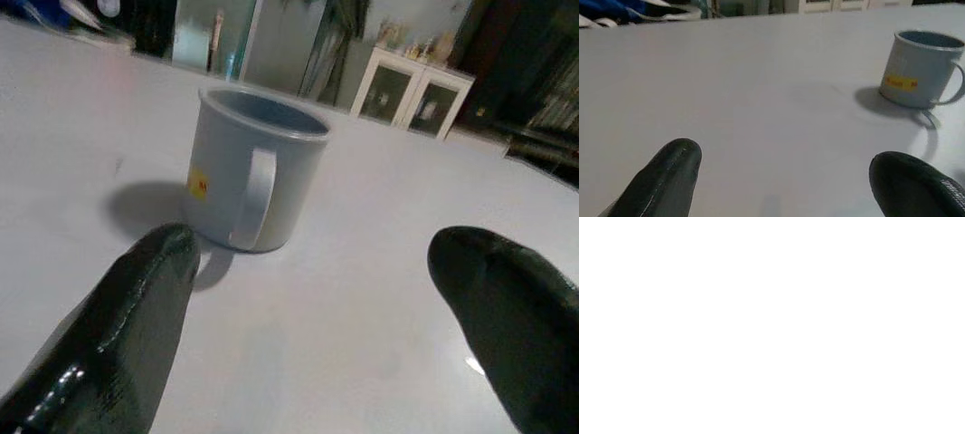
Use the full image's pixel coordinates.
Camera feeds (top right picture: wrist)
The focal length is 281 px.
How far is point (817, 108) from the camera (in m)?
0.349
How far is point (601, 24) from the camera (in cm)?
63.5
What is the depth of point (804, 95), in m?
0.375
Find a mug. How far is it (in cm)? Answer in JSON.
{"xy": [917, 68], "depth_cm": 33.1}
